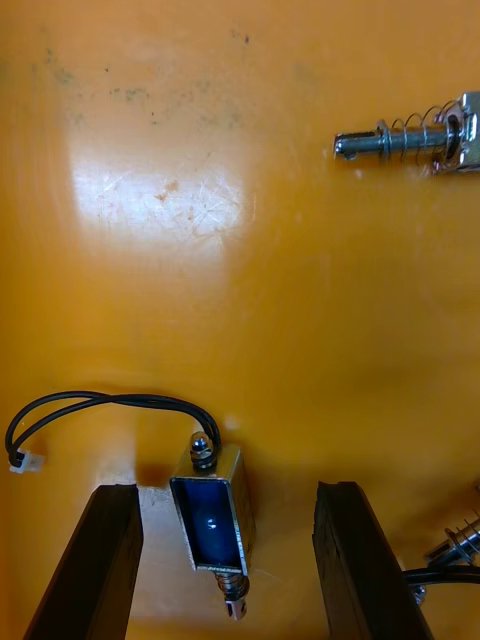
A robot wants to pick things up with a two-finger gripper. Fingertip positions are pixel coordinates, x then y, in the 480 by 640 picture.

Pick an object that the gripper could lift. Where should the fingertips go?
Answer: [[156, 525], [293, 510]]

